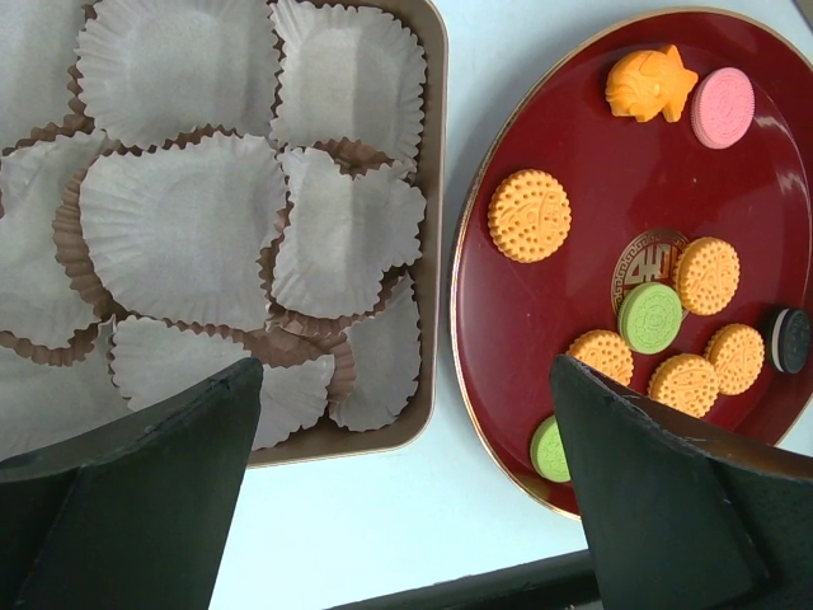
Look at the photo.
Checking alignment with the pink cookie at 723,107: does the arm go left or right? right
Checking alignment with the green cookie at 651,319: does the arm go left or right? right
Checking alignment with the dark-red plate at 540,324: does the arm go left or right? right
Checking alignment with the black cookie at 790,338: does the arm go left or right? right
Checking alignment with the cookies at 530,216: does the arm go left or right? right
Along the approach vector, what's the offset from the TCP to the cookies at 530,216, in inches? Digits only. 4.8
